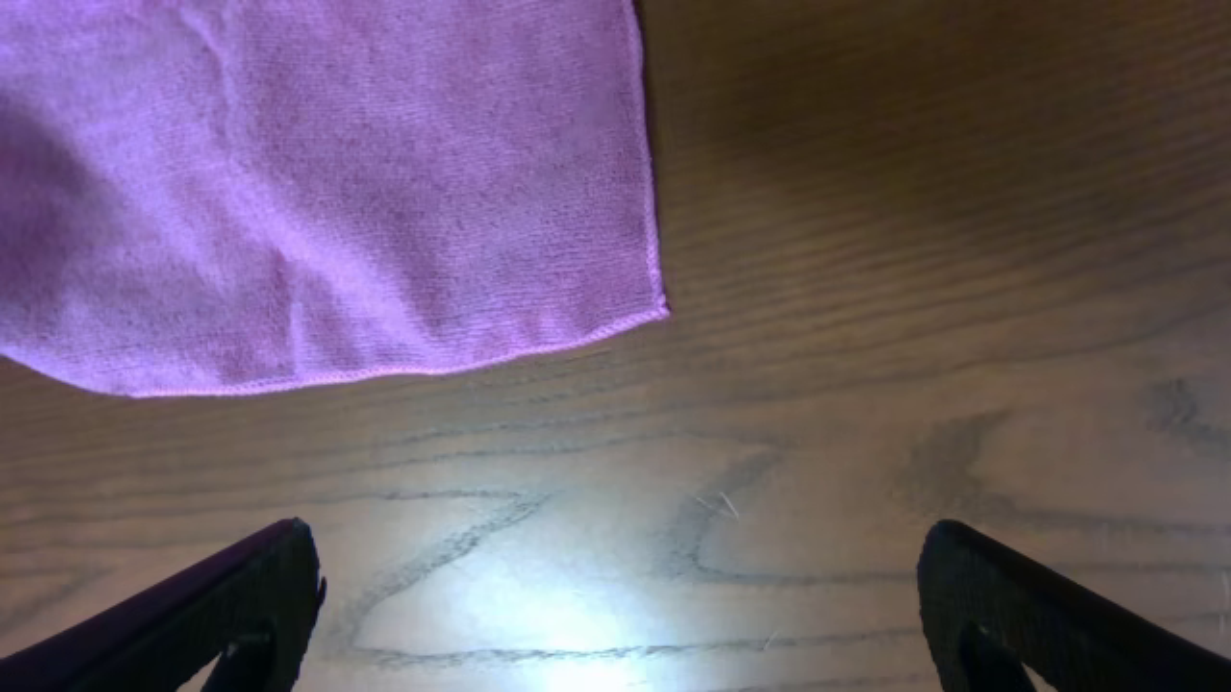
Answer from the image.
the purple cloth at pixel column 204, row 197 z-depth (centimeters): 23.3
